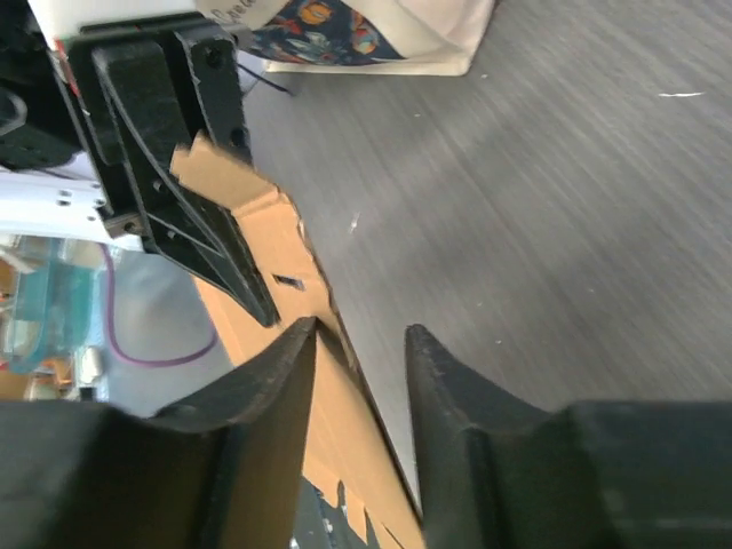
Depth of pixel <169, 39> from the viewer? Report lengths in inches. Approx. 6.8 inches
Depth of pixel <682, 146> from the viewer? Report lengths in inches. Approx. 11.7 inches
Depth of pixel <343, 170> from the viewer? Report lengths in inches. Approx. 19.6 inches
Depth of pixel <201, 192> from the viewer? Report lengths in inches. Approx. 6.9 inches
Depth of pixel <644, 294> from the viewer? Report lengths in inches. Approx. 11.6 inches
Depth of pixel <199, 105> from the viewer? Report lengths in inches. Approx. 7.2 inches
